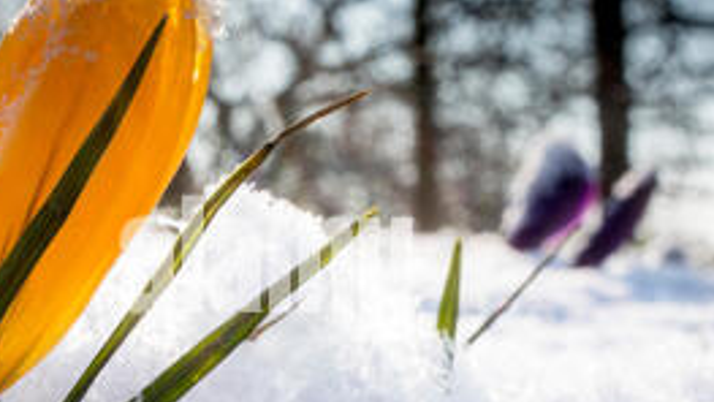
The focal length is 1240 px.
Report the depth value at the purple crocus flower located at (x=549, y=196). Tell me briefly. Around 457mm.
